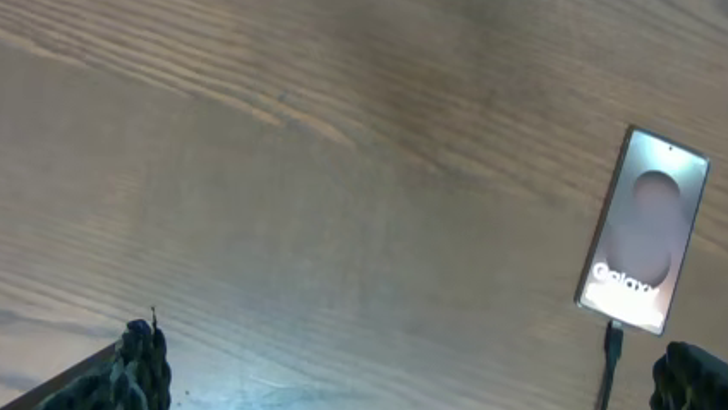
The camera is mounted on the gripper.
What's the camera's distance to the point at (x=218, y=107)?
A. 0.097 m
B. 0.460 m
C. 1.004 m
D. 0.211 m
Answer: B
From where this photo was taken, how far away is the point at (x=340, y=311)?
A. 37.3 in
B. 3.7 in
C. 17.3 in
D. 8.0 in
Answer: C
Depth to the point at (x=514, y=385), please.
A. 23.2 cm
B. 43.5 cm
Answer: B
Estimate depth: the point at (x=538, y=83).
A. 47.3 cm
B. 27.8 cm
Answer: A
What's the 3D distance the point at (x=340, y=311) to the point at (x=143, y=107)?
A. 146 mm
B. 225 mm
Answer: B
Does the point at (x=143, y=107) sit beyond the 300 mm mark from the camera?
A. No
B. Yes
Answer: B
